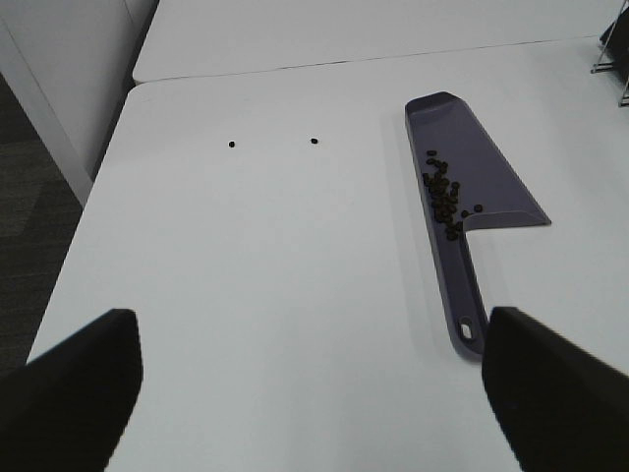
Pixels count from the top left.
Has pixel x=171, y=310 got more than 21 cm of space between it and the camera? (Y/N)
Y
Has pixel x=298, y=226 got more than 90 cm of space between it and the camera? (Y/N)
N
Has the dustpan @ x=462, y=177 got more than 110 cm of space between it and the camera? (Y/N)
N
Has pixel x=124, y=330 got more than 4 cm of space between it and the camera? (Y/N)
Y
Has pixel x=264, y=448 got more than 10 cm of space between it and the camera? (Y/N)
Y
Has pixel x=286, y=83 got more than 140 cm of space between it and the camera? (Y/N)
N
